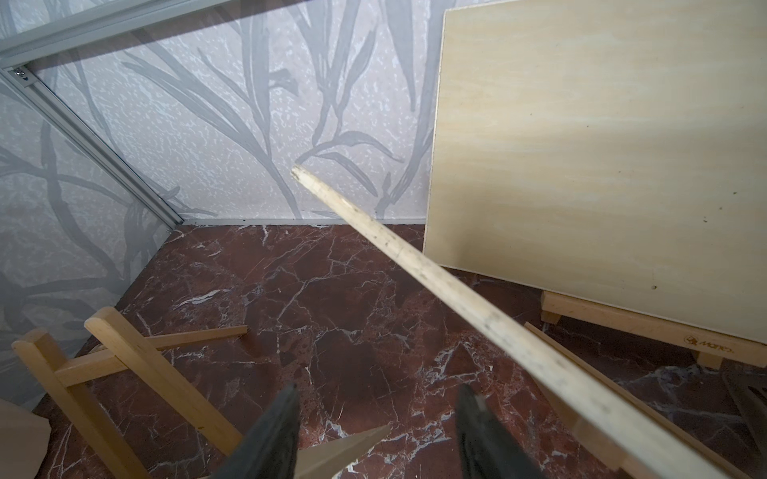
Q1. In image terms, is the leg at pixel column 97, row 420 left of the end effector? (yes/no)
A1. yes

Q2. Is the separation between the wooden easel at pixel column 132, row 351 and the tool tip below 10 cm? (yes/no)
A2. no

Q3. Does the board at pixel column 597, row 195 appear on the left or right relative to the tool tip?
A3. right

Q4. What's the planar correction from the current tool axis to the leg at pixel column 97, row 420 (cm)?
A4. 27.4 left and 17.7 down

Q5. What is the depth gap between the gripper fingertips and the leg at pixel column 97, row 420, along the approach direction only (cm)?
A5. 9.8

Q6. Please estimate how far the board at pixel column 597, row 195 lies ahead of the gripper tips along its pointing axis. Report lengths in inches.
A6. 8.8

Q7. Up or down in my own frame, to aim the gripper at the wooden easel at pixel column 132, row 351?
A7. down

